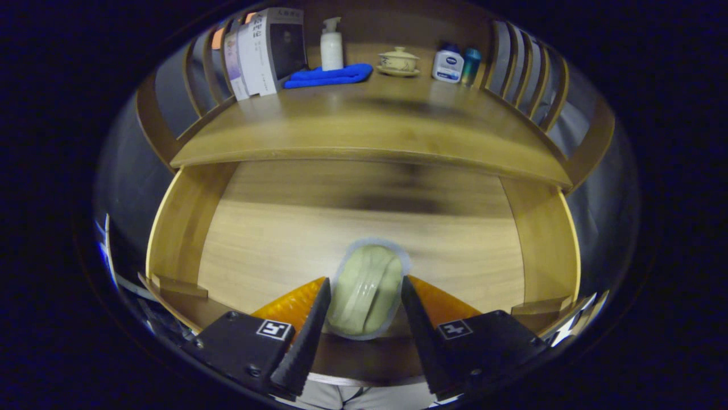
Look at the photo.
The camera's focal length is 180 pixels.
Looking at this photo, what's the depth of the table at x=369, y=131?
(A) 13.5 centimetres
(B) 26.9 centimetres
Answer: (A) 13.5 centimetres
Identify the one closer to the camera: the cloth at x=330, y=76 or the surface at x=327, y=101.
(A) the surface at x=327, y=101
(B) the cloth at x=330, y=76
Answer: (A) the surface at x=327, y=101
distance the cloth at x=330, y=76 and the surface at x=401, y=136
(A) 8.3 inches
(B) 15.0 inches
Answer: (A) 8.3 inches
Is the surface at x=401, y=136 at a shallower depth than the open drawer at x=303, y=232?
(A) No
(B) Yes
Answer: (B) Yes
